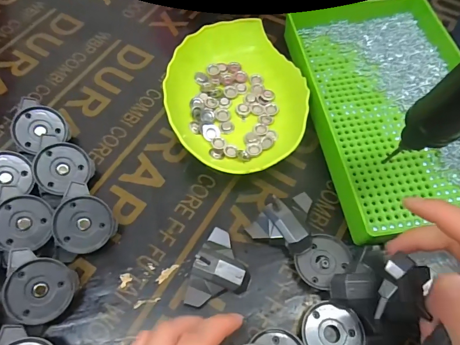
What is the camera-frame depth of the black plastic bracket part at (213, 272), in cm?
25.2
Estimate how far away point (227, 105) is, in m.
0.303
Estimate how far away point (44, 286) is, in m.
0.233
